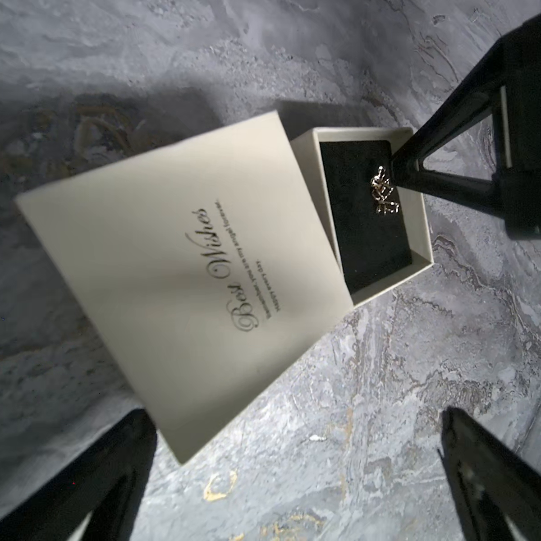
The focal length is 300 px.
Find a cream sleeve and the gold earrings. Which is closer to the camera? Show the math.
Cream sleeve: pixel (177, 281), depth ~ 8.6 cm
Gold earrings: pixel (383, 196), depth ~ 17.5 cm
Compare the depths: 8.6 < 17.5
Closer to the camera: cream sleeve
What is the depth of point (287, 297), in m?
0.109
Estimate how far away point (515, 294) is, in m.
0.320
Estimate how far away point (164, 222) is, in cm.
8.5
